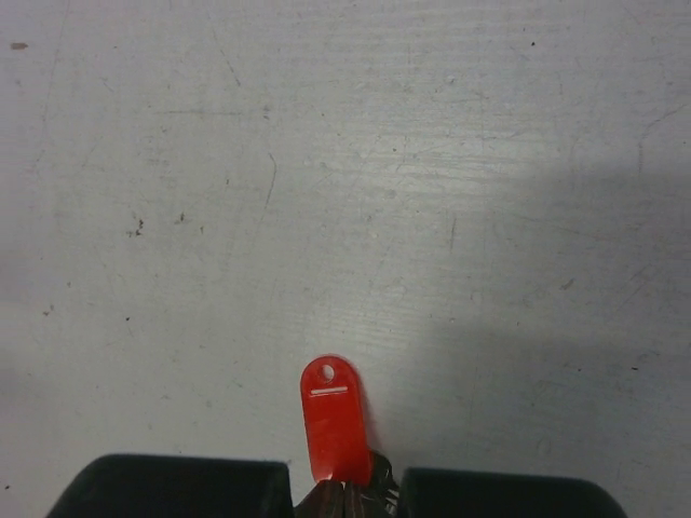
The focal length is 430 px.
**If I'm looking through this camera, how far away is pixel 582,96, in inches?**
Around 4 in.

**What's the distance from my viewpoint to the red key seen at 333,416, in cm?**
Approximately 14 cm.

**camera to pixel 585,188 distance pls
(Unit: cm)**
Depth: 11 cm.

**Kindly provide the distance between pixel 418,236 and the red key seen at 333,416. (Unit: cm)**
Close to 7 cm.

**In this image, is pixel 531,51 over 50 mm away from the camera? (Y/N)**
Y

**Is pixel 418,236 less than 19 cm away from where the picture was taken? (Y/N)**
Y

